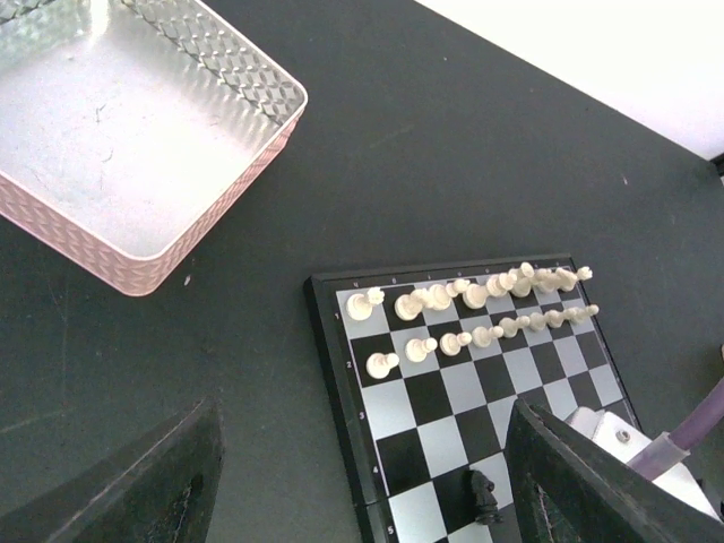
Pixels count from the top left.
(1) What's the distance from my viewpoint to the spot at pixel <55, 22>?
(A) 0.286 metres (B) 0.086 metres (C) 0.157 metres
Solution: (A)
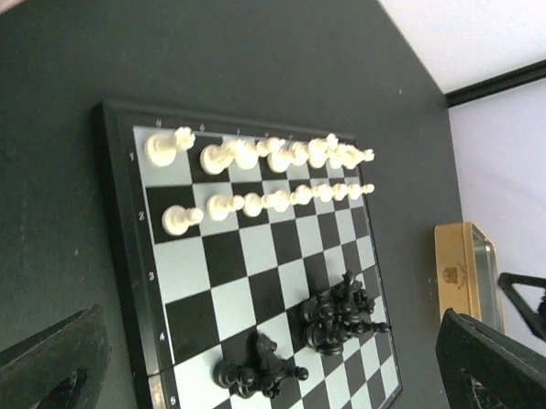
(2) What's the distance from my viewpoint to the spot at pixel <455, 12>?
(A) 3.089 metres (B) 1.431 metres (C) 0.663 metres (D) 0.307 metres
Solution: (C)
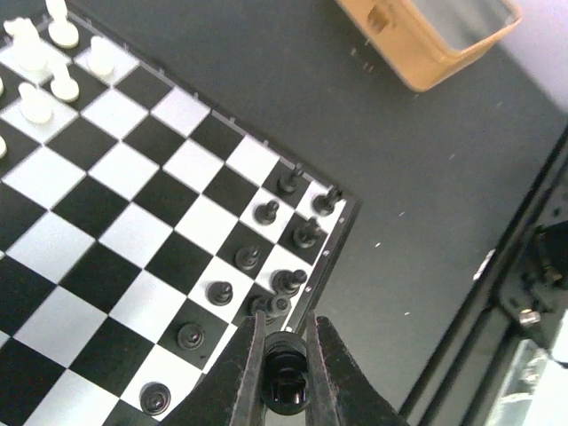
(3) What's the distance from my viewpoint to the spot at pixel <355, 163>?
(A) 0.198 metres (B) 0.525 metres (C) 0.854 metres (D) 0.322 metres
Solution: (D)
